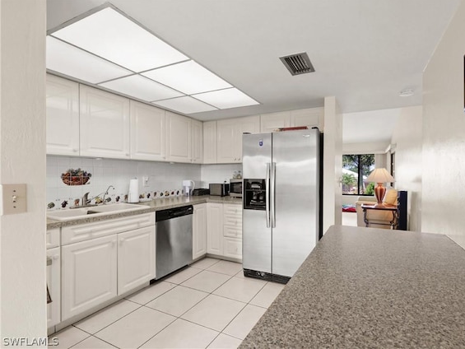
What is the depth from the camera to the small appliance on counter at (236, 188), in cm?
385.0
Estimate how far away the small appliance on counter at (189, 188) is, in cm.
401.4
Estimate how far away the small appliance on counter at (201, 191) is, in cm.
412.7
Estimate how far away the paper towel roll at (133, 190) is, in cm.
306.4
